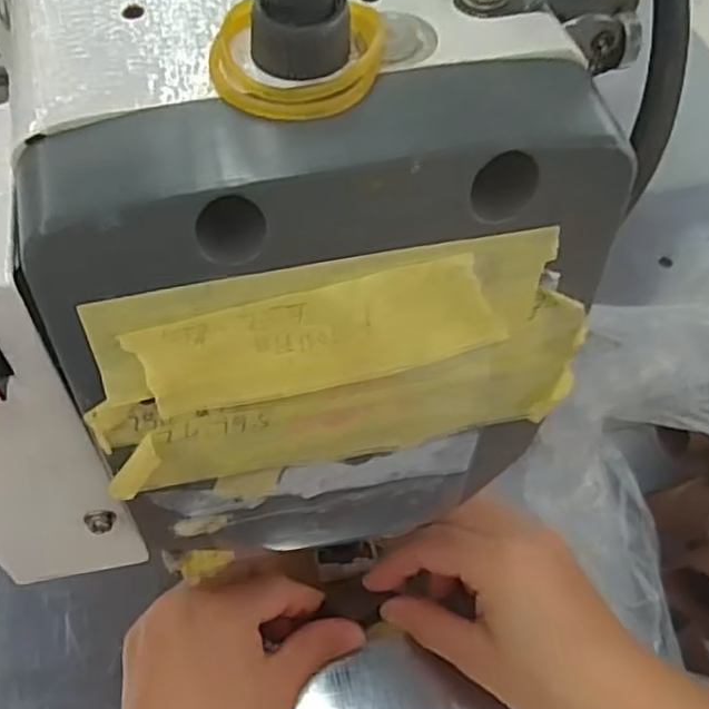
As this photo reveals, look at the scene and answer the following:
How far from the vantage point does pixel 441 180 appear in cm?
12.9

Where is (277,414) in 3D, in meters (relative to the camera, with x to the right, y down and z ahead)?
(-0.018, 0.015, 0.156)

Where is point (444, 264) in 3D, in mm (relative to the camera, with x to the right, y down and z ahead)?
(15, -15, 139)

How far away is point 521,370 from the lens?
165mm

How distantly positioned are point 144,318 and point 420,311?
0.05m

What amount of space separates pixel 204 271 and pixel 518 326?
0.07 meters

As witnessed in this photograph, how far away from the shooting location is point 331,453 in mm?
172

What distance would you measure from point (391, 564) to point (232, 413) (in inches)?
6.90

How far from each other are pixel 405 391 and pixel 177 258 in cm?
6.1

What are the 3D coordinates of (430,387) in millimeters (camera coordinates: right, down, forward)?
(15, 9, 162)

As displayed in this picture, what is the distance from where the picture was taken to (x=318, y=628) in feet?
0.98

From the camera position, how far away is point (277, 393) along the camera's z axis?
150 mm

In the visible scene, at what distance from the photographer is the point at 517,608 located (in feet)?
0.89

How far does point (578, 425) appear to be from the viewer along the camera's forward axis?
303 millimetres

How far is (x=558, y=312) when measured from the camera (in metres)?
0.15

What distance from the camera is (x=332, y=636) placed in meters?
0.30

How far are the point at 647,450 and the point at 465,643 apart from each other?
0.15 meters
